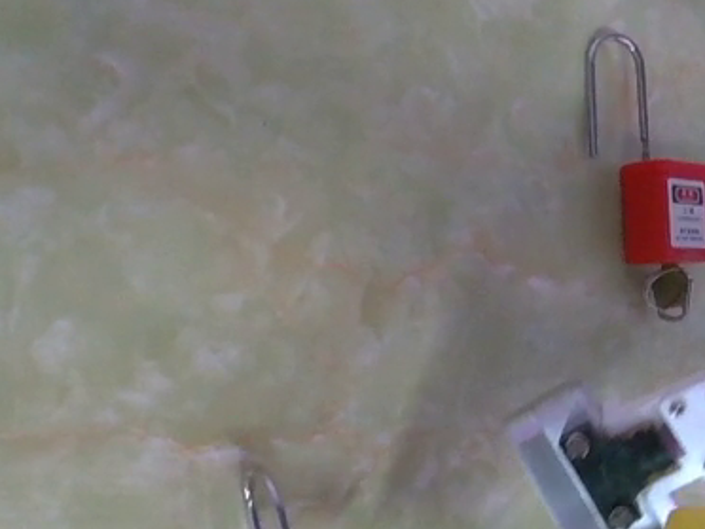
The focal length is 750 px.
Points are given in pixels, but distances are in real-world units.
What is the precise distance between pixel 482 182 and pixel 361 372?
0.301ft

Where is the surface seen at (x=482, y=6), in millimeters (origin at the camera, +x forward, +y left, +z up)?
(300, -52, 103)

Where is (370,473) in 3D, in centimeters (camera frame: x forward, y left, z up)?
(26.5, -0.6, -7.4)

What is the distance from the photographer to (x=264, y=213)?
0.245 metres

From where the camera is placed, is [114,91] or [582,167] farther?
[582,167]

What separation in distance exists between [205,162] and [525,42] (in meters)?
0.154

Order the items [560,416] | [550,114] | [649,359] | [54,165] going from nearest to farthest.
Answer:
1. [560,416]
2. [54,165]
3. [550,114]
4. [649,359]

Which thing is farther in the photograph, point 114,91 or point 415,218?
point 415,218

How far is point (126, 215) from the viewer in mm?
220

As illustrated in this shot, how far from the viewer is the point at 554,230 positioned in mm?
319

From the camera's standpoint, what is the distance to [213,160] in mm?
235

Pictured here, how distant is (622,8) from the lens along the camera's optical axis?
348mm

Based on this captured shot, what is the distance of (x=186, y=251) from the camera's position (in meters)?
0.230

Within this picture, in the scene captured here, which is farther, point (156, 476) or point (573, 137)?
point (573, 137)

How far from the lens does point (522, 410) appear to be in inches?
12.06

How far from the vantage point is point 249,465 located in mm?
240

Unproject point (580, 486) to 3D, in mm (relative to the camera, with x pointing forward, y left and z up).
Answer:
(182, -55, -53)

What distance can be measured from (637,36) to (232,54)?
21.0 centimetres

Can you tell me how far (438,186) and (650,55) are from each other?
14.8 cm

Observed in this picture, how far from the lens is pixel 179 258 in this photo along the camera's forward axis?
0.229m

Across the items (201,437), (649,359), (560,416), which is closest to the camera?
(560,416)

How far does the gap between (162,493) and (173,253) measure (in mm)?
73

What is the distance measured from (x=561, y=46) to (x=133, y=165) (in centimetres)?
19.8
